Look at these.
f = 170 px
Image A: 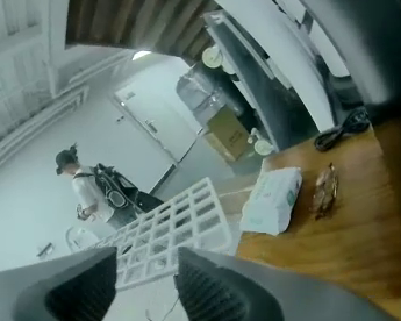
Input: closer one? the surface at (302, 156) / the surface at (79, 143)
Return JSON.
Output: {"answer": "surface at (302, 156)"}
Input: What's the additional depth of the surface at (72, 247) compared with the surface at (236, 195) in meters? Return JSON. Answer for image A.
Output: {"answer_m": 0.31}
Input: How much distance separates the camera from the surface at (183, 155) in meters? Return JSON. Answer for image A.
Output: {"answer_m": 3.72}
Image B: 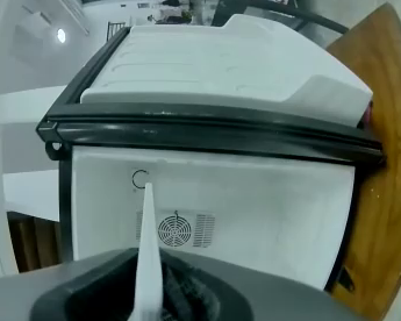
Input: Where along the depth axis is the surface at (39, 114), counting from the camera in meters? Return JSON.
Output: {"answer_m": 0.86}
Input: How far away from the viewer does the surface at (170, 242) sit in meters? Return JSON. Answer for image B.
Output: {"answer_m": 0.42}
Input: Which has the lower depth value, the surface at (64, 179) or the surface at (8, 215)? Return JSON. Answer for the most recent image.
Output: {"answer": "surface at (64, 179)"}
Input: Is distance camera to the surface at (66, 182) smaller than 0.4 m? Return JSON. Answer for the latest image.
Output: {"answer": true}
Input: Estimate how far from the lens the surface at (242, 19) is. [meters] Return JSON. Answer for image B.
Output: {"answer_m": 0.38}
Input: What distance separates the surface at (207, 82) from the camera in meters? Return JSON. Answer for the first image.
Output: {"answer_m": 2.08}
